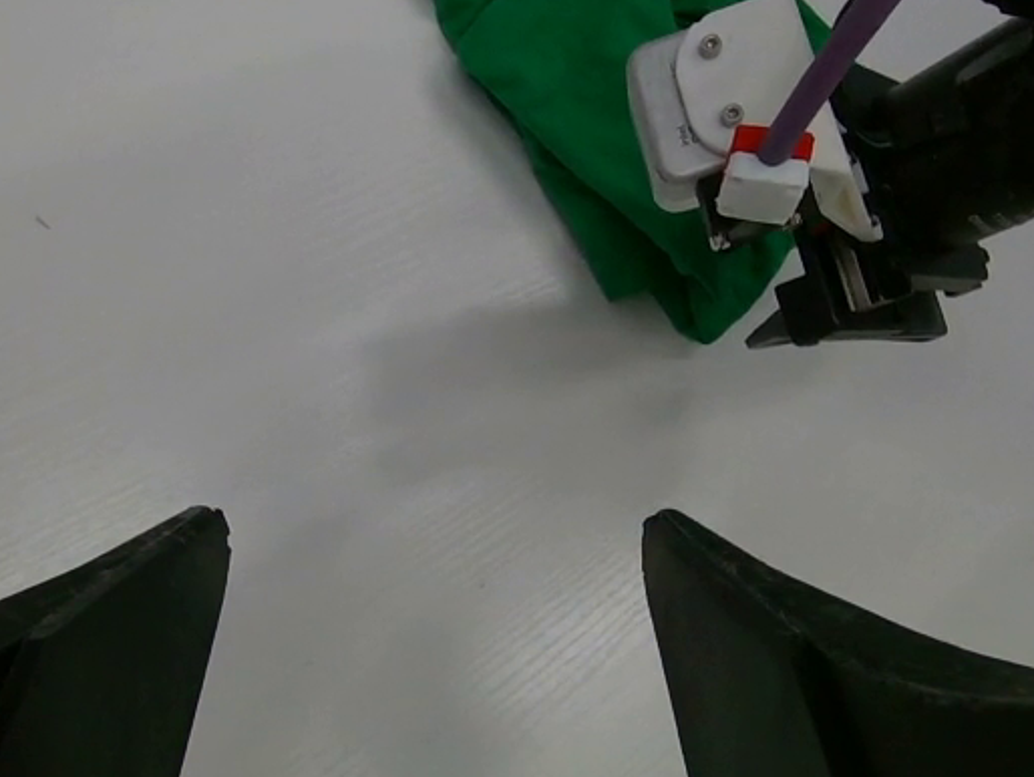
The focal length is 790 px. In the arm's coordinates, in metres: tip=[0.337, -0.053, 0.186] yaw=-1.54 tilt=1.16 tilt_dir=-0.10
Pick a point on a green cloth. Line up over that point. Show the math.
Green cloth: pixel (544, 21)
Where the gripper would land: (319, 583)
Offset right in the image ≈ 0.084 m
Offset up in the image ≈ 0.249 m
Image right, in the arm's axes = (cos(yaw), sin(yaw)) = (cos(-1.54), sin(-1.54)) = (0.031, -1.000)
Image up, in the arm's axes = (-sin(yaw), cos(yaw)) = (1.000, 0.031)
Move = offset right × image right + offset up × image up = 0.084 × (0.031, -1.000) + 0.249 × (1.000, 0.031) = (0.252, -0.076) m
New position = tip + move = (0.337, -0.053) + (0.252, -0.076) = (0.589, -0.129) m
Length of the move = √(0.252² + (-0.076)²) = 0.263 m
Lined up to begin with (within 0.02 m)? 0.263 ≥ 0.02, so no
